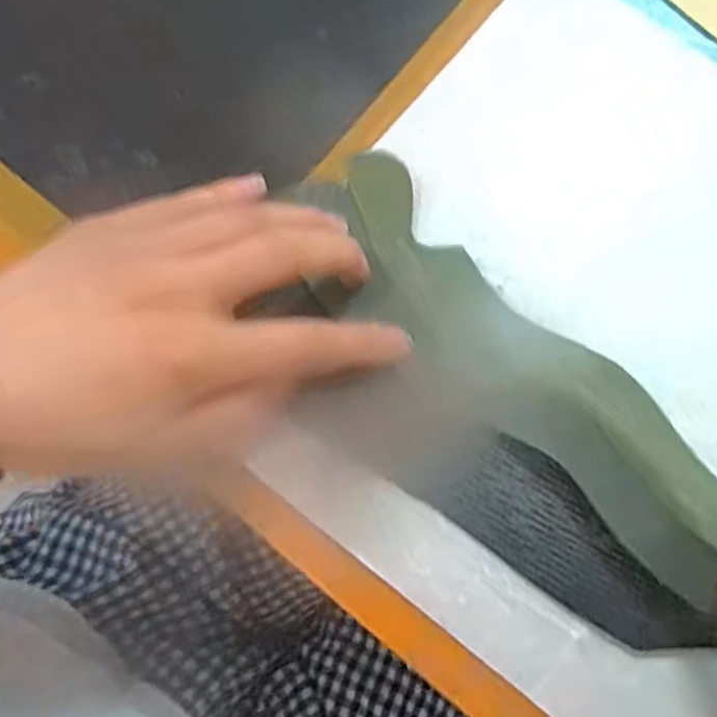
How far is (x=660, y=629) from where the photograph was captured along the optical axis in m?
0.250

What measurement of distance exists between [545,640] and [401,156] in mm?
201

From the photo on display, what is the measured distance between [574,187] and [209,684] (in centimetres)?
31.7

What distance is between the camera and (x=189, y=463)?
267 millimetres

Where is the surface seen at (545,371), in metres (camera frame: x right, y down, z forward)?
(0.073, 0.005, 0.276)

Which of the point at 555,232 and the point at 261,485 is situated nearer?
the point at 261,485

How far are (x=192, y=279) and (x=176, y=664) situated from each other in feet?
0.820

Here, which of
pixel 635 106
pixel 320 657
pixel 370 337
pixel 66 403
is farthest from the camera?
pixel 320 657

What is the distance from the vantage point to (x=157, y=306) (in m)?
0.251

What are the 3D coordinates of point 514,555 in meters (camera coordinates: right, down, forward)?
(0.058, 0.073, 0.266)

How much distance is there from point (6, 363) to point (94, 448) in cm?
3.8

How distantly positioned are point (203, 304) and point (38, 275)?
0.180 ft

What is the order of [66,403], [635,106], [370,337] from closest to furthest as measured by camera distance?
[66,403] < [370,337] < [635,106]

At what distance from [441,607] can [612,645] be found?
0.207 ft

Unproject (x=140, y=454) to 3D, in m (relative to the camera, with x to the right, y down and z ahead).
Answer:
(-0.072, 0.033, 0.263)

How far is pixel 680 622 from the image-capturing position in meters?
0.248

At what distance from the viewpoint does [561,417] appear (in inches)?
10.59

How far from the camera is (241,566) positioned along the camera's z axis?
431mm

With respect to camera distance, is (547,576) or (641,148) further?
(641,148)

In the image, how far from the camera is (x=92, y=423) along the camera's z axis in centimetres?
25.4

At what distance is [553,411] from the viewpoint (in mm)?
270

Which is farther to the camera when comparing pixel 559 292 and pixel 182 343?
pixel 559 292

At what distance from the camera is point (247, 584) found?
16.99 inches
